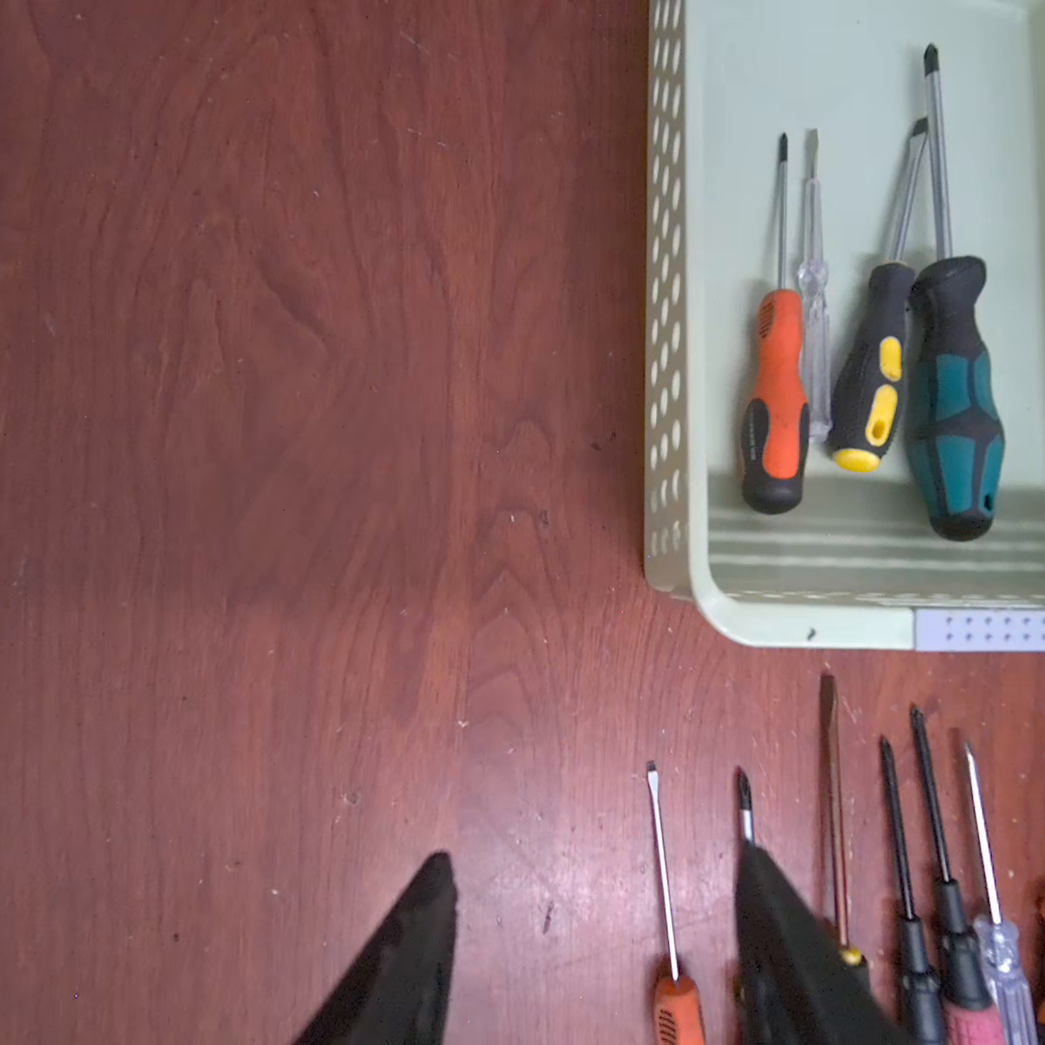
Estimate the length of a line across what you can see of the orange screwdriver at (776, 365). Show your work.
Physical span ≈ 16.2 cm
Edge pixels: (770, 514), (787, 141)
Span in pixels = √((787 − 770)² + (514 − 141)²) = 373 px
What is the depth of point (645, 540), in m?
0.229
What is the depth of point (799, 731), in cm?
24.3
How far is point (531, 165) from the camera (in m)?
0.242
